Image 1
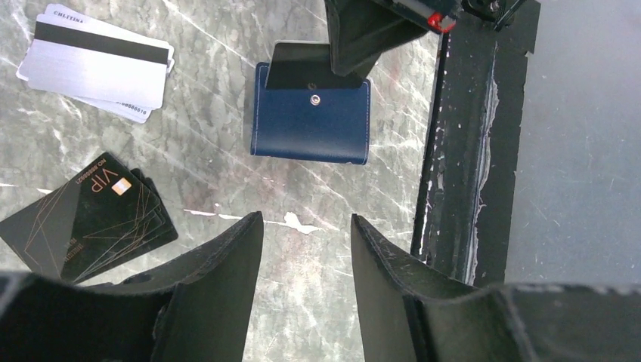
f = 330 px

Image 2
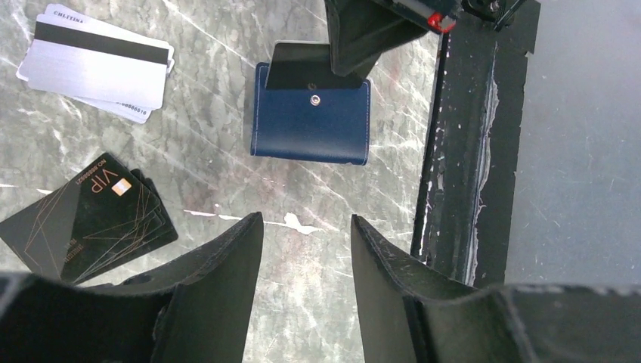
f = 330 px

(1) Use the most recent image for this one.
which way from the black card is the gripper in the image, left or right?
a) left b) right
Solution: b)
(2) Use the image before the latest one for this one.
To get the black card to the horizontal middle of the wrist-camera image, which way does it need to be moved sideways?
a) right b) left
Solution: a)
